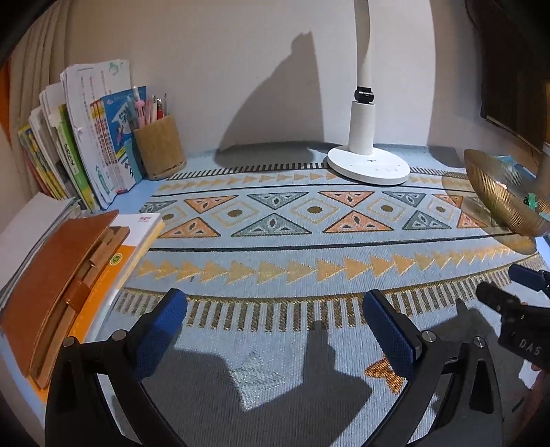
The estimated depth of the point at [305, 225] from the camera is 23.4cm.
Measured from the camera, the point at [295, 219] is 24.4cm away.
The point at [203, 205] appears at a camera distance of 28.5cm.
